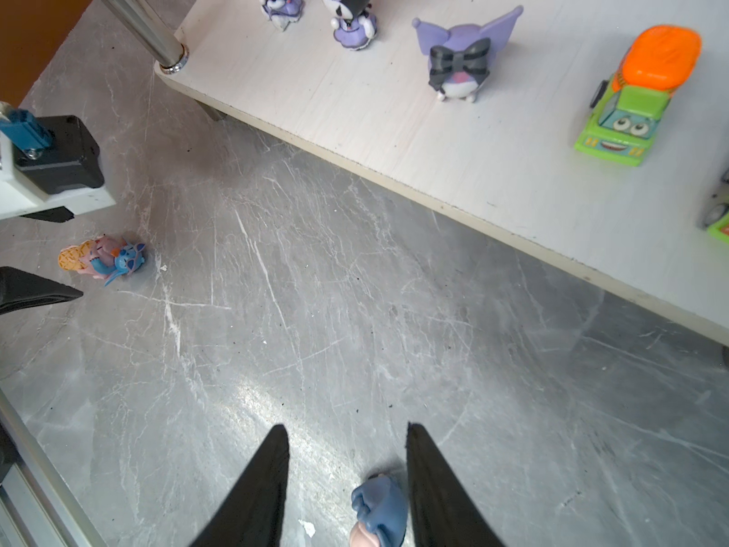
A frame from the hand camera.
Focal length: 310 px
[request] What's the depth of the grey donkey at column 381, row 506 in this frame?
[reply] Depth: 7.5 inches.
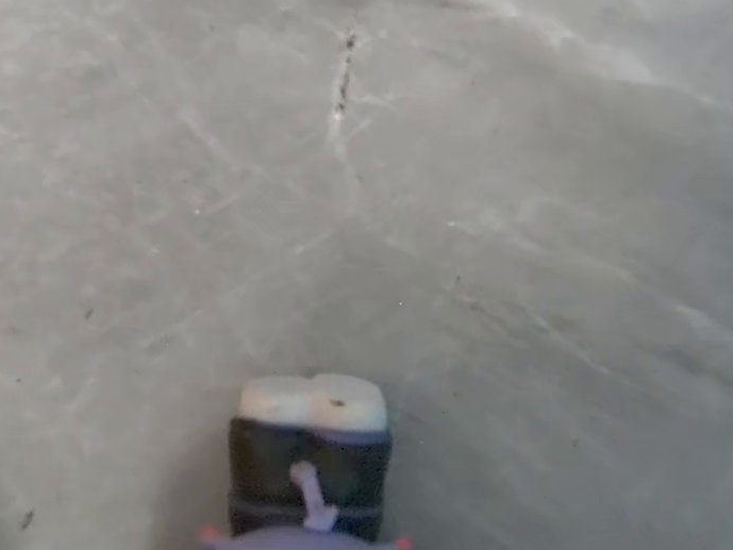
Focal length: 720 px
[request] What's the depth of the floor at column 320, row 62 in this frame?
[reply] Depth: 4.7 inches.
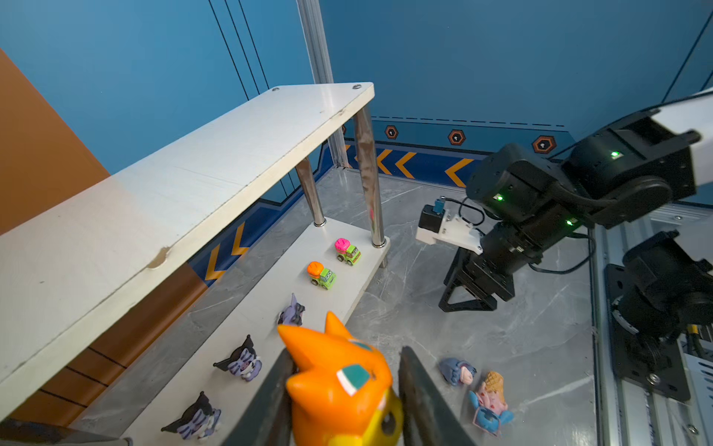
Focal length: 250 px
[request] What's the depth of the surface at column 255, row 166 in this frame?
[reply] Depth: 9.0 inches.
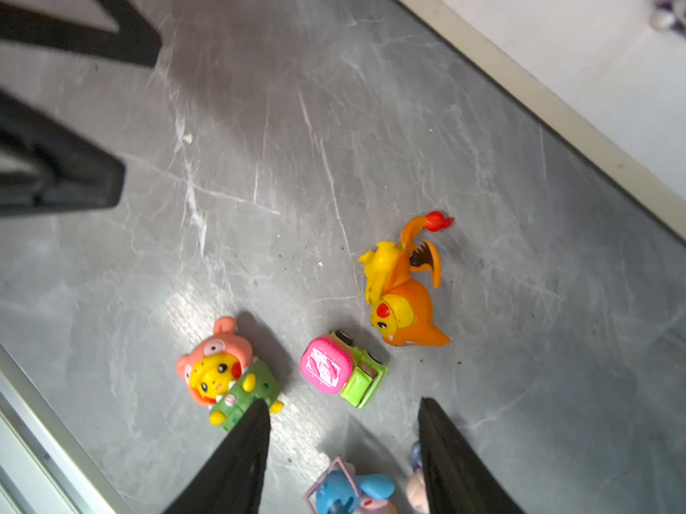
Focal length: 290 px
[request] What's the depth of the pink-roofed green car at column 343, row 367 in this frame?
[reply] Depth: 6.6 inches.
